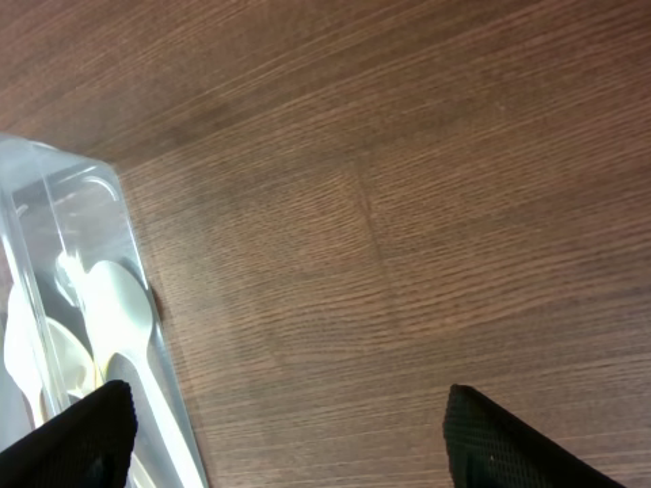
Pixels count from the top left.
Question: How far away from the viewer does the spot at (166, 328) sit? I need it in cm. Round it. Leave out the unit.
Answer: 27

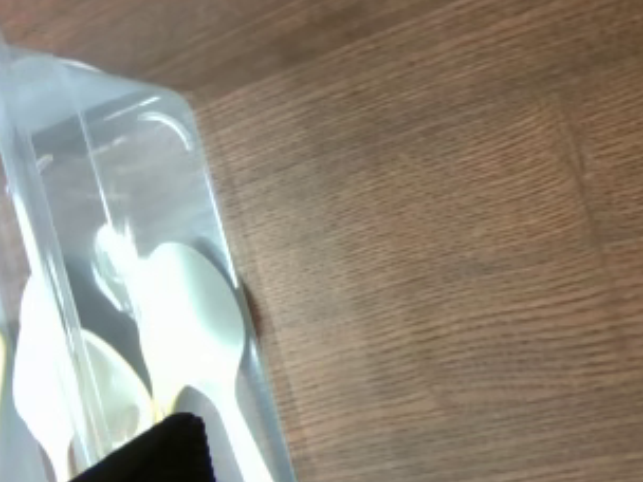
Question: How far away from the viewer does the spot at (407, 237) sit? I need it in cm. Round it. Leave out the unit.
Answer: 26

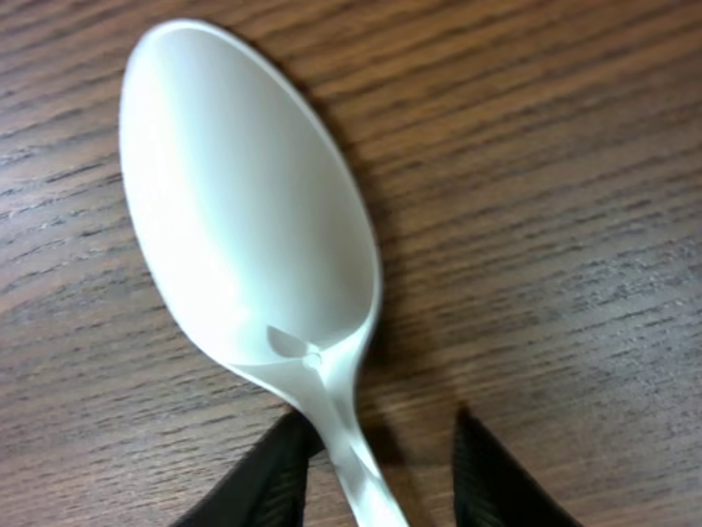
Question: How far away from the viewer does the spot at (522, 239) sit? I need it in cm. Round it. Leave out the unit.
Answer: 8

